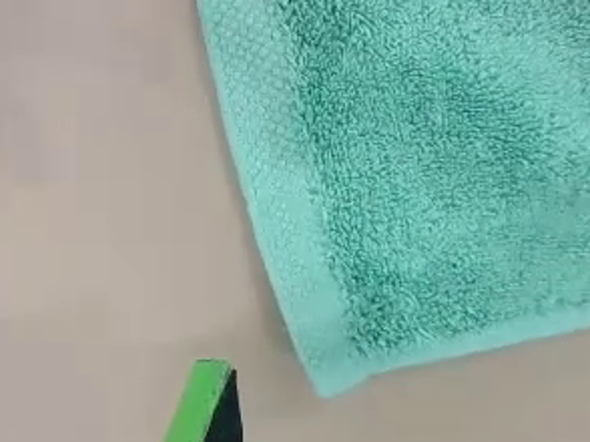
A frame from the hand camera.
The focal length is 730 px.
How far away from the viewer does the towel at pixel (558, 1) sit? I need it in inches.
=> 6.8 in.
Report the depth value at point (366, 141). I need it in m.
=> 0.189 m.
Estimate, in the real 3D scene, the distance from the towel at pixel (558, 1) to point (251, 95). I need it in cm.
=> 8.3 cm.
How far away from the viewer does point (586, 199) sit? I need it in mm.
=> 193 mm.
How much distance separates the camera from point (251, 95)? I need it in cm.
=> 18.5 cm.
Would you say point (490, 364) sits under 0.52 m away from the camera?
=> Yep.
